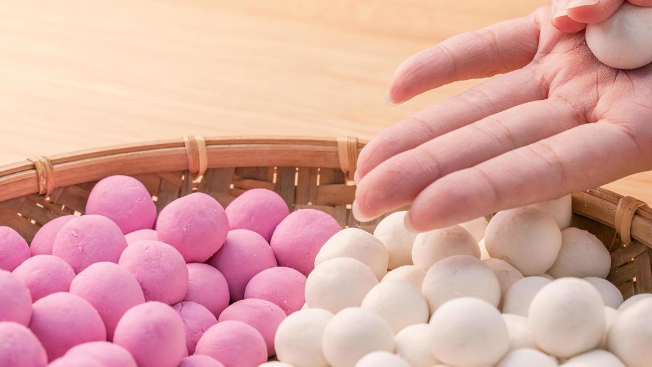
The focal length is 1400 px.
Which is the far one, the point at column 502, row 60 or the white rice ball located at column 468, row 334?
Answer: Probably the point at column 502, row 60.
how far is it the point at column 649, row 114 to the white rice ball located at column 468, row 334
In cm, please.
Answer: Estimated: 9.7 cm.
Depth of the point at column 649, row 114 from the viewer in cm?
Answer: 41.9 cm from the camera.
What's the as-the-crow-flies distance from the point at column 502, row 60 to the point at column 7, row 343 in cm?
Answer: ~20.1 cm
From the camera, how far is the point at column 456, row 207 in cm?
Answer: Looks like 39.0 cm.
